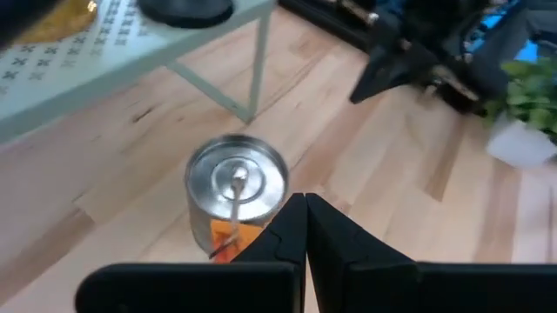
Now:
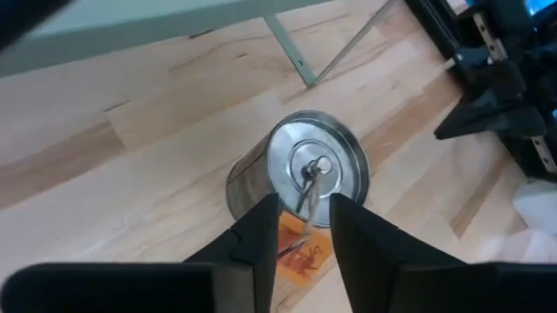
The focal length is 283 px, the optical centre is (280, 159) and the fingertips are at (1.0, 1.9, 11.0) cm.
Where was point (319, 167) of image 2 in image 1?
[236, 176]
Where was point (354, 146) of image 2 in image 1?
[261, 145]
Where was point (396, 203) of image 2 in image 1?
[362, 190]
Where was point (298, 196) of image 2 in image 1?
[228, 205]
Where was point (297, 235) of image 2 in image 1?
[228, 234]
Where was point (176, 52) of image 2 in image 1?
[124, 136]
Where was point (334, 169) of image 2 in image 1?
[252, 171]
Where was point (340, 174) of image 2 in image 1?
[260, 173]
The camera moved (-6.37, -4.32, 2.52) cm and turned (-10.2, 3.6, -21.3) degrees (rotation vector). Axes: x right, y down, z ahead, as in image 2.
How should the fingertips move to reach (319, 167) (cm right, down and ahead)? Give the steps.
Match in image 1: (236, 176)
Lens distortion: small
Without the rotation = (236, 176) rotated by (10.2, -3.6, 21.3) degrees = (224, 106)
Parallax in x = 224 - 319 = -95 px
Pixels from centre = 224 - 280 = -56 px
Depth = (focal length · move right - pixels from centre · move ahead) / parallax = (283 · (-6.37) - (-56) · 2.52) / (-95) = (-1802.71 - (-141.12)) / (-95) = -1661.59 / (-95) = 17.5 cm
Right of the camera = (x - centre x) · depth / focal length = (319 - 280) · 17.5 / 283 = 2.4 cm
Down from the camera = (y - centre y) · depth / focal length = (167 - 159) · 17.5 / 283 = 0.5 cm
Offset = (right, down, depth) - fingertips = (2.4, 0.5, 17.5) - (1.0, 1.9, 11.0) = (1.4, -1.4, 6.5) cm
Between the fingers? no
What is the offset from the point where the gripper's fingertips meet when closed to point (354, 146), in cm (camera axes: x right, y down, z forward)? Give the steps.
Match in image 1: (261, 145)
Lens distortion: small
Without the rotation = (261, 145) rotated by (10.2, -3.6, 21.3) degrees = (259, 85)
Parallax in x = 259 - 354 = -95 px
Pixels from centre = 259 - 280 = -21 px
Depth = (focal length · move right - pixels from centre · move ahead) / parallax = (283 · (-6.37) - (-21) · 2.52) / (-95) = (-1802.71 - (-52.92)) / (-95) = -1749.79 / (-95) = 18.4 cm
Right of the camera = (x - centre x) · depth / focal length = (354 - 280) · 18.4 / 283 = 4.8 cm
Down from the camera = (y - centre y) · depth / focal length = (146 - 159) · 18.4 / 283 = -0.8 cm
Offset = (right, down, depth) - fingertips = (4.8, -0.8, 18.4) - (1.0, 1.9, 11.0) = (3.8, -2.7, 7.4) cm
Between the fingers? no
